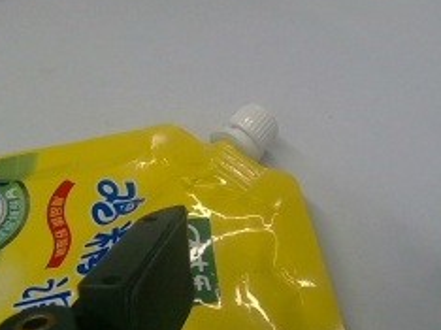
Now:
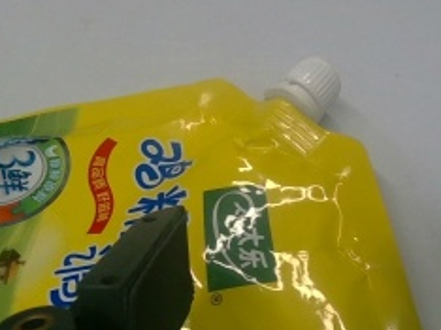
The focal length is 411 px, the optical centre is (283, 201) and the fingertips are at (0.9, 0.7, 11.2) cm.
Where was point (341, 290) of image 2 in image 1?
[277, 306]
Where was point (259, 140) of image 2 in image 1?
[205, 178]
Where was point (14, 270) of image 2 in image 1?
out of view
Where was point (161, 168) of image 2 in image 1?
[115, 206]
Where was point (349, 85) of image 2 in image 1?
[286, 126]
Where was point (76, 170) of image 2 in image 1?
[35, 210]
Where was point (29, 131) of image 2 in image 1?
out of view
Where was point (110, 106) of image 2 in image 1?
[68, 150]
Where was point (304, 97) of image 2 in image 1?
[244, 139]
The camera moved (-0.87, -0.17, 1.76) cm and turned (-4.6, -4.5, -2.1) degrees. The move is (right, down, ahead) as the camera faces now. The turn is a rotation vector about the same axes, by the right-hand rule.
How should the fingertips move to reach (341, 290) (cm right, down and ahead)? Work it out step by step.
Match in image 1: (277, 306)
Lens distortion: small
Without the rotation = (277, 306) rotated by (4.6, 4.5, 2.1) degrees = (306, 272)
Disparity in x = 306 - 341 = -35 px
Pixels from centre = 306 - 283 = 23 px
Depth = (focal length × move right - pixels from centre × move ahead) / disparity = (411 × (-0.87) - 23 × 1.76) / (-35) = (-357.57 - 40.48) / (-35) = -398.05 / (-35) = 11.4 cm
Right of the camera = (x - centre x) × depth / focal length = (341 - 283) × 11.4 / 411 = 1.6 cm
Down from the camera = (y - centre y) × depth / focal length = (290 - 201) × 11.4 / 411 = 2.5 cm
Offset = (right, down, depth) - fingertips = (1.6, 2.5, 11.4) - (0.9, 0.7, 11.2) = (0.7, 1.8, 0.2) cm
Between the fingers? maybe
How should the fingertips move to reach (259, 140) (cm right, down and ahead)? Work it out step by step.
Match in image 1: (205, 178)
Lens distortion: small
Without the rotation = (205, 178) rotated by (4.6, 4.5, 2.1) degrees = (239, 143)
Disparity in x = 239 - 259 = -20 px
Pixels from centre = 239 - 283 = -44 px
Depth = (focal length × move right - pixels from centre × move ahead) / disparity = (411 × (-0.87) - (-44) × 1.76) / (-20) = (-357.57 - (-77.44)) / (-20) = -280.13 / (-20) = 14.0 cm
Right of the camera = (x - centre x) × depth / focal length = (259 - 283) × 14.0 / 411 = -0.8 cm
Down from the camera = (y - centre y) × depth / focal length = (140 - 201) × 14.0 / 411 = -2.1 cm
Offset = (right, down, depth) - fingertips = (-0.8, -2.1, 14.0) - (0.9, 0.7, 11.2) = (-1.7, -2.8, 2.8) cm
Between the fingers? no
